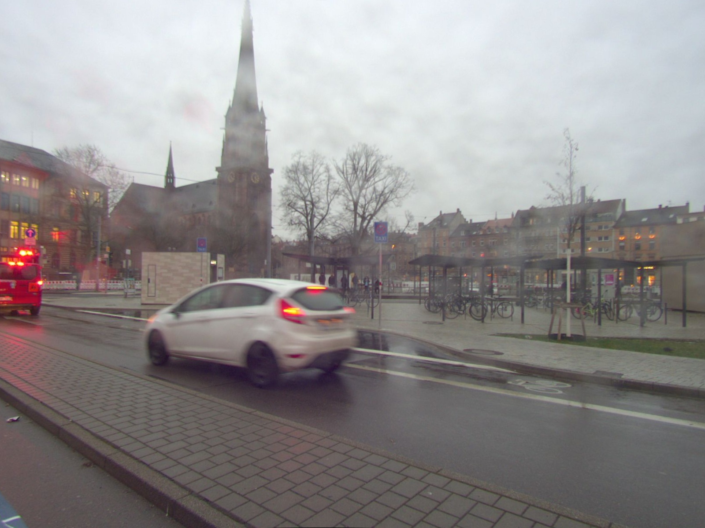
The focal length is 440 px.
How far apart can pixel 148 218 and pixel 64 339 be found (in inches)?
2667

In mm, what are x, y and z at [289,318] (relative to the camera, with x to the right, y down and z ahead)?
(-802, 670, 5520)

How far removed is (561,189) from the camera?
1291 centimetres

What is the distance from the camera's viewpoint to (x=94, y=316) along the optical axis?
56.7 feet

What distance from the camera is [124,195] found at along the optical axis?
66438mm

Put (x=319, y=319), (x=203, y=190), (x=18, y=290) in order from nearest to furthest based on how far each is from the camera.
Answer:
(x=319, y=319)
(x=18, y=290)
(x=203, y=190)

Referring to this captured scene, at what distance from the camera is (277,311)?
5.66m

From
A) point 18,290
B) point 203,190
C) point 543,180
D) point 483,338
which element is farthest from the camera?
point 203,190

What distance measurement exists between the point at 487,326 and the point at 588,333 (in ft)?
10.2

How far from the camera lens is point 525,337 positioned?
43.6 ft

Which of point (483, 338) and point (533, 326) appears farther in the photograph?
point (533, 326)

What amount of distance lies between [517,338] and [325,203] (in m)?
57.7

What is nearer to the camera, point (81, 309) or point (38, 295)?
point (38, 295)

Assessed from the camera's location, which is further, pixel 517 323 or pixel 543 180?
pixel 517 323

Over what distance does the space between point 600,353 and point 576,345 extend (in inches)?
63.9

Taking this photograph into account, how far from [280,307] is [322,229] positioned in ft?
189

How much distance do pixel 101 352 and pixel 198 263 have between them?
2224 centimetres

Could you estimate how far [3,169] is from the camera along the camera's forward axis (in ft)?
223

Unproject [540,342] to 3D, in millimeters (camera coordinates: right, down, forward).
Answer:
(4754, 1932, 11504)

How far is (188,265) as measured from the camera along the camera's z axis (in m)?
22.8

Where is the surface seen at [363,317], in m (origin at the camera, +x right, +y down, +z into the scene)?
(0.14, 0.71, 6.01)

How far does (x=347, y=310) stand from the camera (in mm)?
5726

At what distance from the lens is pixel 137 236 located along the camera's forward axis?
67666 millimetres
